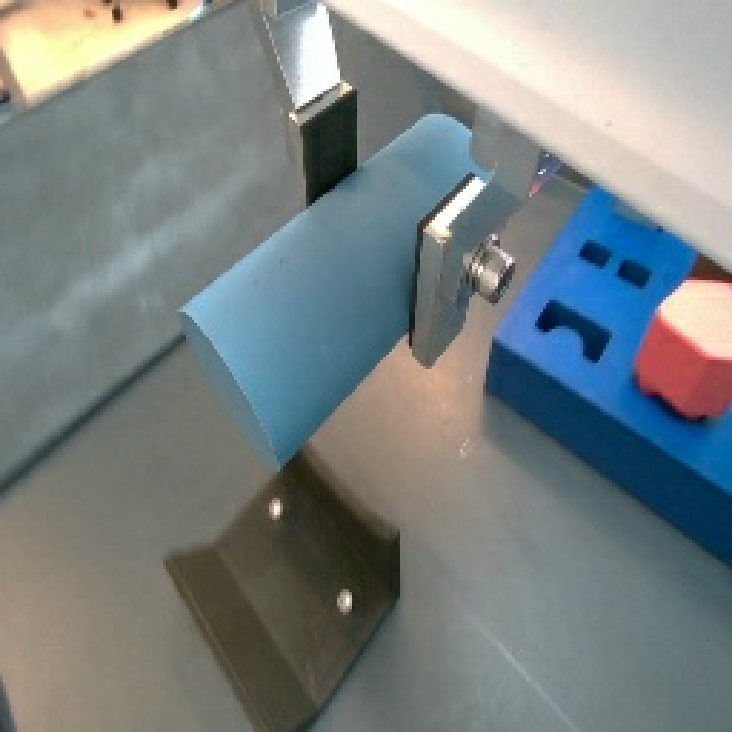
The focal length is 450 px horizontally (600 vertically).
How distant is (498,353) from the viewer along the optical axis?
35.5 cm

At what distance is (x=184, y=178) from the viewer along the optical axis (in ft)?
1.51

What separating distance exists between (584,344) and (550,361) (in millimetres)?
54

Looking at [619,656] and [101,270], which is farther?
[101,270]

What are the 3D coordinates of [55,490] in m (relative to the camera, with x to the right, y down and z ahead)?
(-0.255, 0.079, 0.373)

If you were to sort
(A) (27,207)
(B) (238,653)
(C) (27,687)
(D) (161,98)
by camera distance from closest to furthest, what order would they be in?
(B) (238,653)
(C) (27,687)
(A) (27,207)
(D) (161,98)

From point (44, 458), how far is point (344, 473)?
26.8cm

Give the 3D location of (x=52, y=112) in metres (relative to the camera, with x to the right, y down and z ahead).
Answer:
(-0.285, -0.178, 0.413)

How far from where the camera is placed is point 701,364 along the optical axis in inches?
10.58

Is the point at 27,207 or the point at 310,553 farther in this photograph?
the point at 27,207

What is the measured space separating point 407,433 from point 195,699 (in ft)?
0.68

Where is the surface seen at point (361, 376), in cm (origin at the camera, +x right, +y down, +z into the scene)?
(0.1, 0.2, 12.7)

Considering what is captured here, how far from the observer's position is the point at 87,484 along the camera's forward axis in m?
0.37

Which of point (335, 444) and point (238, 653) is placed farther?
point (335, 444)

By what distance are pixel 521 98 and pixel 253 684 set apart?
0.887ft

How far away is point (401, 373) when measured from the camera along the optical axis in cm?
40.6

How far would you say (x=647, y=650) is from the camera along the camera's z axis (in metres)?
0.28

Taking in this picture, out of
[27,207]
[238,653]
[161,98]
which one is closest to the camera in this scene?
[238,653]

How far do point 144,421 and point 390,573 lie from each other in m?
0.25

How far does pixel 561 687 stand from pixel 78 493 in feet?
1.24

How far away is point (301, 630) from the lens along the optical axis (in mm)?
295

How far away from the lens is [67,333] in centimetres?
40.4

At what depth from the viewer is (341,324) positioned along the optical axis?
11.7 centimetres
